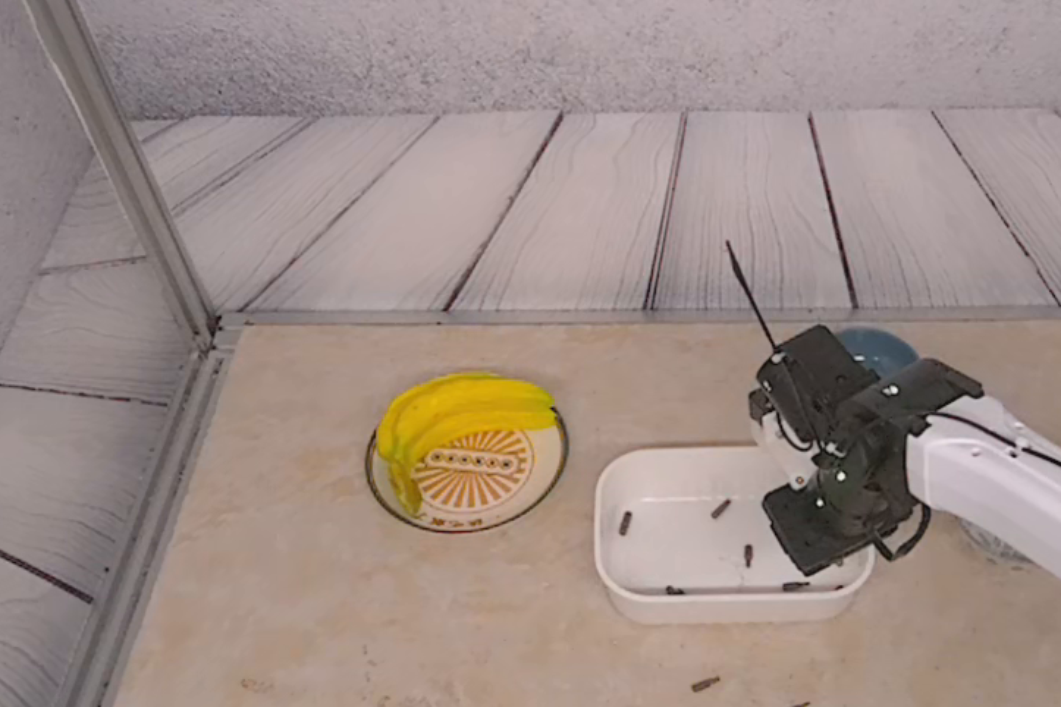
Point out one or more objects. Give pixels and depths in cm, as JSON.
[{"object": "yellow bananas", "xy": [420, 415], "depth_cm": 107.5}, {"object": "patterned plate", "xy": [468, 483], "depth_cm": 108.3}]
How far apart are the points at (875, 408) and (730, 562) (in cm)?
38.5
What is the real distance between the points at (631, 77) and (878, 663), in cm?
58.4
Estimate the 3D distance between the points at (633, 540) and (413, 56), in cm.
49.8
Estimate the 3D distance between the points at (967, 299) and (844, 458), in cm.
63.1
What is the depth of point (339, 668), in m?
0.97
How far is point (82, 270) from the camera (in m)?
1.04
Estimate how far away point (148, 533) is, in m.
1.08
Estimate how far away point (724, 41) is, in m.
1.02
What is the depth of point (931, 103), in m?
1.07
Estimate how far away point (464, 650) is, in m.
0.98
